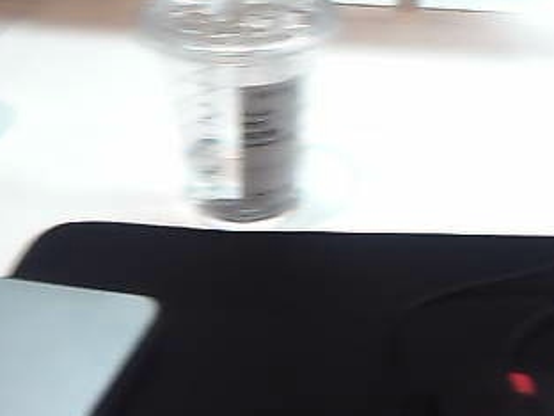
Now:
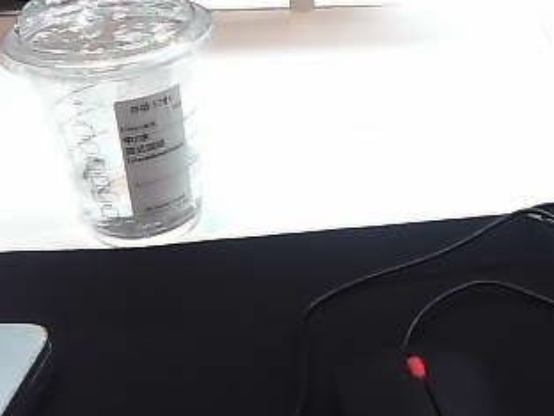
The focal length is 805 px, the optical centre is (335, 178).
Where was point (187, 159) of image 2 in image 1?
[297, 149]
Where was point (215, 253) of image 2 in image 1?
[315, 245]
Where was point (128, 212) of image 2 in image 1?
[236, 195]
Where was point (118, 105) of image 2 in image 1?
[240, 90]
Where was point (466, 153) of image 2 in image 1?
out of view
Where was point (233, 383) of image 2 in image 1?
[330, 376]
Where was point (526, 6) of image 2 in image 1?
out of view
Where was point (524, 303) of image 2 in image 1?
out of view
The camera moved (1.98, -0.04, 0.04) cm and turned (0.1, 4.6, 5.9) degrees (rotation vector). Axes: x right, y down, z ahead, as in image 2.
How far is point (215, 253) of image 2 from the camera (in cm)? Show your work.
In image 1: (315, 245)
Lens distortion: small
With the camera's turn undone = (315, 245) rotated by (-0.1, -4.6, -5.9) degrees = (257, 252)
Disparity in x = 257 - 215 = 42 px
Pixels from centre = 257 - 335 = -78 px
Depth = (focal length · move right - pixels from centre · move ahead) / disparity = (805 · 1.98 - (-78) · 0.04) / 42 = (1593.9 - (-3.12)) / 42 = 1597.02 / 42 = 38.0 cm
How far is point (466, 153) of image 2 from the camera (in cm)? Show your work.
In image 1: out of view, so can't triangulate
Depth by eye ≈ 46.5 cm
